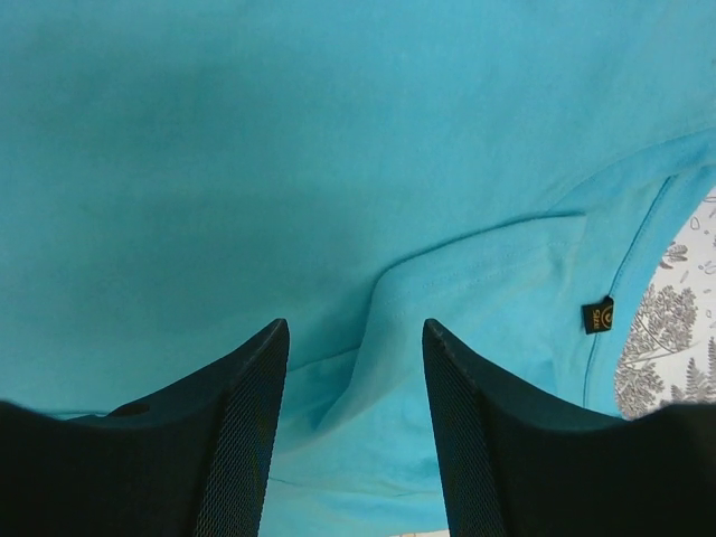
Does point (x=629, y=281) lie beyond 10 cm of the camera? Yes
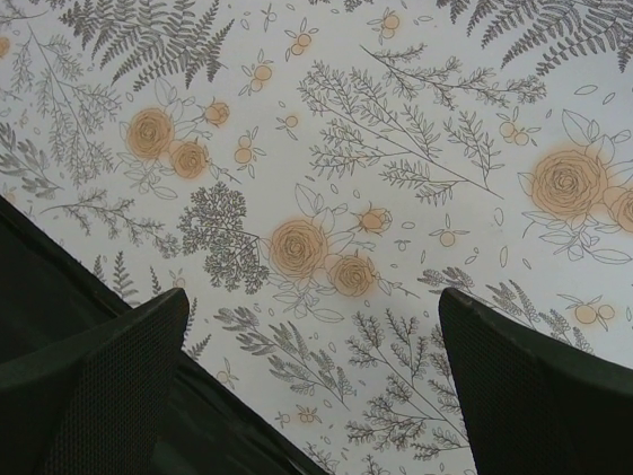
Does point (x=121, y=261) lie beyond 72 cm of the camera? No
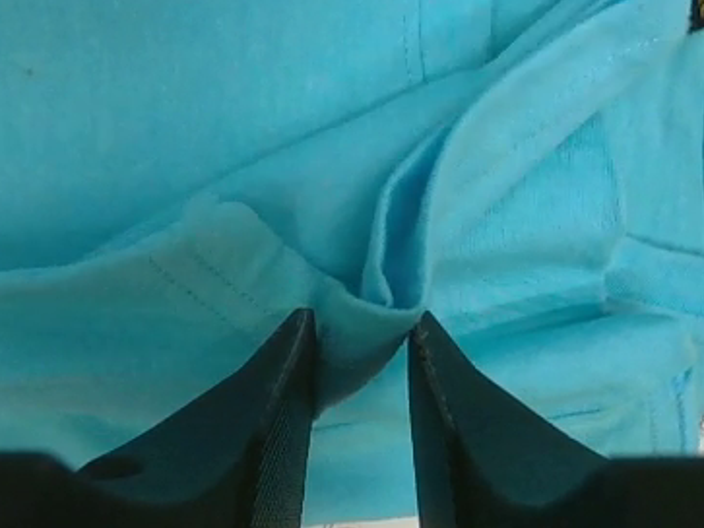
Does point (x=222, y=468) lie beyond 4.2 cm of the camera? Yes
